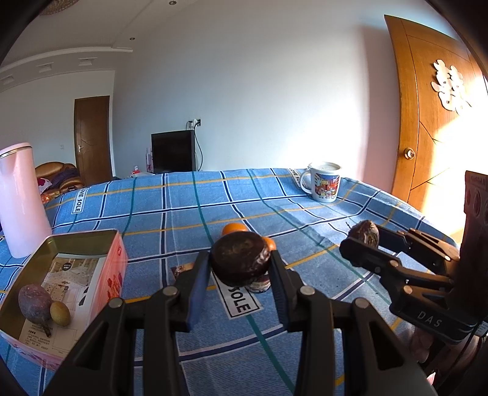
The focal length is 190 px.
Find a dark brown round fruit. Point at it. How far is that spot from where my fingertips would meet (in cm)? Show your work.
Where the fingertips would meet: pixel (238, 256), depth: about 13.1 cm
Dark brown round fruit: pixel (241, 258), depth: about 10.5 cm
Ahead = object depth - fingertip depth = 10.5 - 13.1 = -2.6 cm
Right of the fingertips: about 0.2 cm
Down from the fingertips: about -0.6 cm
Straight-line distance = sqrt(ahead^2 + right^2 + down^2) = sqrt((-2.6)^2 + 0.2^2 + (-0.6)^2) = 2.7 cm
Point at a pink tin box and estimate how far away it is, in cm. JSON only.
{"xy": [112, 268], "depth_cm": 16.7}
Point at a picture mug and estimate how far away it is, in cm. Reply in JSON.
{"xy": [324, 182], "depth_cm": 45.0}
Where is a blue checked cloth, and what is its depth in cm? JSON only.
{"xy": [183, 213], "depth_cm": 38.1}
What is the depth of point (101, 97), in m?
2.756
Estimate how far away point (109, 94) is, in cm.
289.1
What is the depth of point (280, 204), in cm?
44.5
